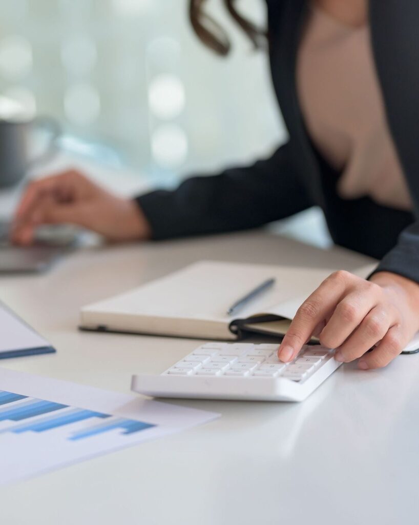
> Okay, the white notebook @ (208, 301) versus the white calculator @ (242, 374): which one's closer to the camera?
the white calculator
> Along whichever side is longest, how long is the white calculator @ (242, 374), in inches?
5.8 inches
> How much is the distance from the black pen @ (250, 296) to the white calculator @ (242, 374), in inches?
6.7 inches
